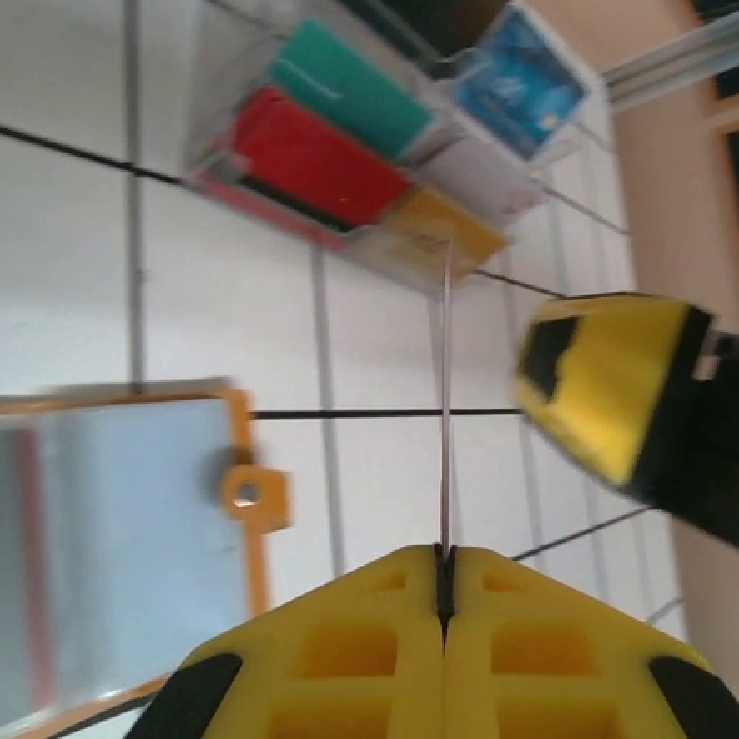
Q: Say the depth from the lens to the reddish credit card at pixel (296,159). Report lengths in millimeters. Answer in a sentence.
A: In camera coordinates, the reddish credit card at pixel (296,159) has a depth of 288 millimeters.
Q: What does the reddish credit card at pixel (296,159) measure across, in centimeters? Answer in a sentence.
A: To grasp the reddish credit card at pixel (296,159), the gripper must open about 4.3 centimeters.
